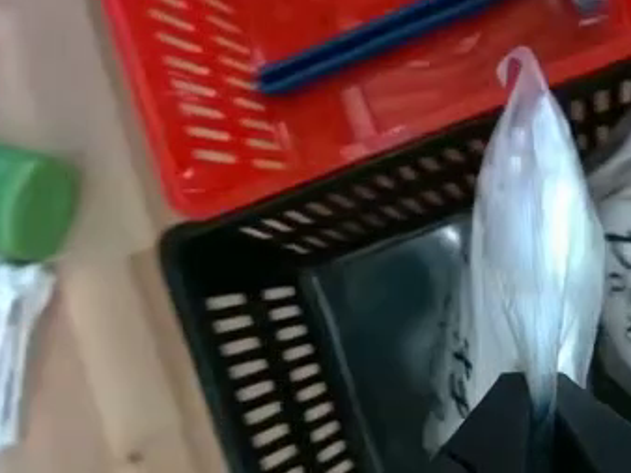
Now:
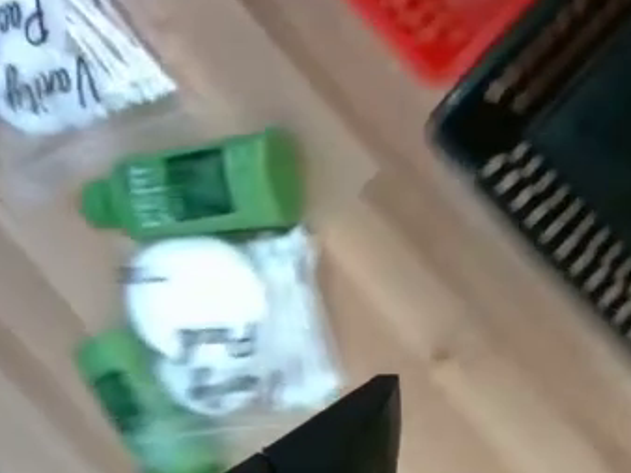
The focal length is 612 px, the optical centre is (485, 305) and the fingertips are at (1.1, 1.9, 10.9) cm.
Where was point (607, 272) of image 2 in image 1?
[301, 451]
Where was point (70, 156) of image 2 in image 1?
out of view
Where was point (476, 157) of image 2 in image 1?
[203, 290]
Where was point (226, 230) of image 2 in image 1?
out of view
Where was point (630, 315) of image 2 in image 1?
out of view
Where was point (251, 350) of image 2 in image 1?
out of view
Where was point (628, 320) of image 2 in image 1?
out of view
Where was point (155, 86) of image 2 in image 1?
out of view
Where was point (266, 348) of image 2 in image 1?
out of view
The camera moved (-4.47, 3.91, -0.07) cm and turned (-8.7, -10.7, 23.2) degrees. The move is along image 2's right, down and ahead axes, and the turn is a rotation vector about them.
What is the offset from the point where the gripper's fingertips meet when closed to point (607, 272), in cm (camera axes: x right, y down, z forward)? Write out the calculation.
Same point in image 1: (301, 451)
Lens distortion: small
Corrected for the turn = (301, 451) rotated by (8.7, 10.7, -23.2) degrees = (470, 389)
Disparity in x = 470 − 607 = -137 px
Pixels from centre = 470 − 485 = -15 px
Depth = (focal length × move right − pixels from centre × move ahead) / disparity = (612 × (-4.47) − (-15) × (-0.07)) / (-137) = (-2735.64 − 1.05) / (-137) = -2736.69 / (-137) = 20.0 cm
Right of the camera = (x − centre x) × depth / focal length = (607 − 485) × 20.0 / 612 = 4.0 cm
Down from the camera = (y − centre y) × depth / focal length = (272 − 305) × 20.0 / 612 = -1.1 cm
From the fingertips = (right, down, depth) − fingertips = (4.0, -1.1, 20.0) − (1.1, 1.9, 10.9) = (2.9, -3.0, 9.1) cm
If I closed now, would that point be between the fingertips? no
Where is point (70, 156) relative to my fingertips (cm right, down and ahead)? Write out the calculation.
Same point in image 1: out of view, so can't triangulate
Depth ≈ 26.7 cm
Right of the camera ≈ -18.4 cm
Down from the camera ≈ -6.6 cm
From the fingertips = (right, down, depth) − fingertips = (-18.4, -6.6, 26.7) − (1.1, 1.9, 10.9) = (-19.5, -8.5, 15.8) cm
If I closed now, would that point be between the fingertips? no
